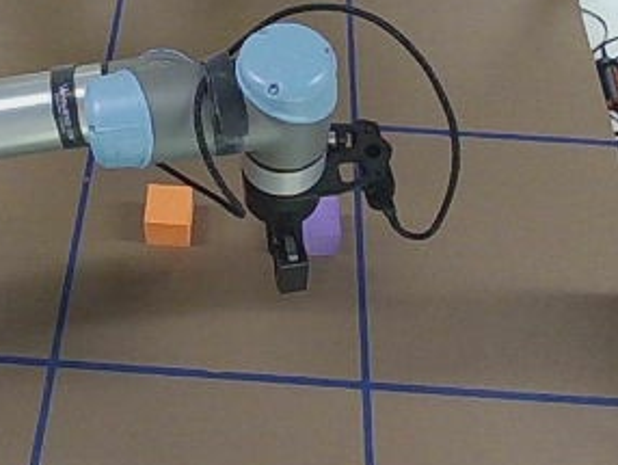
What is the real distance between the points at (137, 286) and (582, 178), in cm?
67.4
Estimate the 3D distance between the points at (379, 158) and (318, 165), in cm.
7.6
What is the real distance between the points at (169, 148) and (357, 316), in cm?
55.5
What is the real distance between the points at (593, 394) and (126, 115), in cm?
75.5
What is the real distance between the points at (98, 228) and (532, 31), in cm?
80.1
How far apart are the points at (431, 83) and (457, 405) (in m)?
0.514
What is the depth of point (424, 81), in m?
1.290
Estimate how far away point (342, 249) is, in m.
1.108
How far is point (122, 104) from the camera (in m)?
0.598
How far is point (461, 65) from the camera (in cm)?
130.7
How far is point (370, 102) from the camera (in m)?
1.260
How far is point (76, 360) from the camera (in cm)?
102.6
